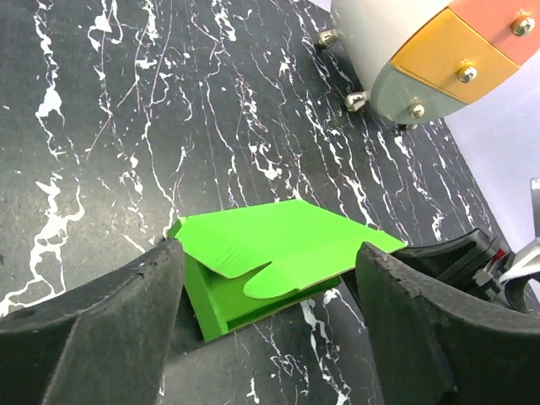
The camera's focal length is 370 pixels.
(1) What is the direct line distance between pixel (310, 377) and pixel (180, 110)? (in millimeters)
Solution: 248
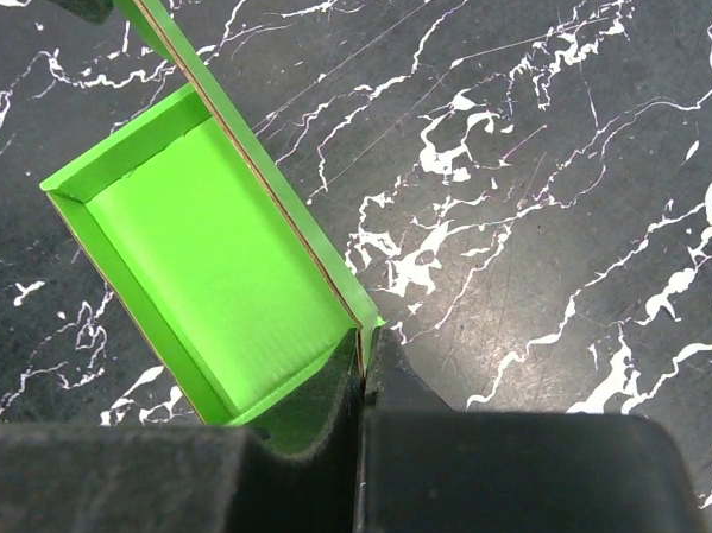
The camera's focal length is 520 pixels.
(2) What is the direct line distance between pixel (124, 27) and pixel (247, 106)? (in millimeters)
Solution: 71
